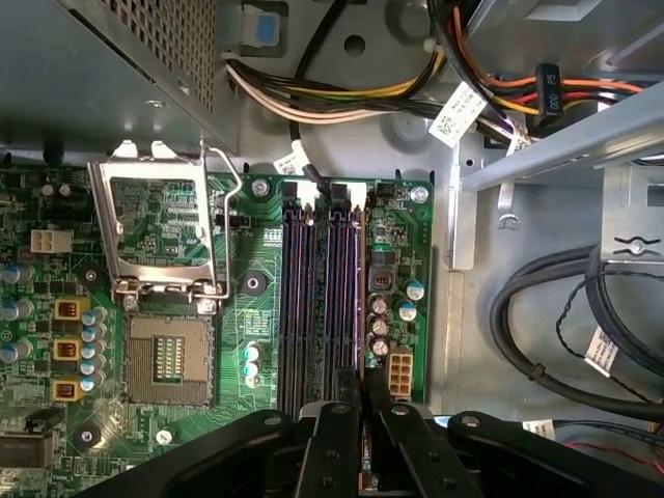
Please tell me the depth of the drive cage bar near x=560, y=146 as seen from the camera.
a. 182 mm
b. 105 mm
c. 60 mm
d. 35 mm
b
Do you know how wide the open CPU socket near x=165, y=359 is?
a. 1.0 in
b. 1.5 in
b
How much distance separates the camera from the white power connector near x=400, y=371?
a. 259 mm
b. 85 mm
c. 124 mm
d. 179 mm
d
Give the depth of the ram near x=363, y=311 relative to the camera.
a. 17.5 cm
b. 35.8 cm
a
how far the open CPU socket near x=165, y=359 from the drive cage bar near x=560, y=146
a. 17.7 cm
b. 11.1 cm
a
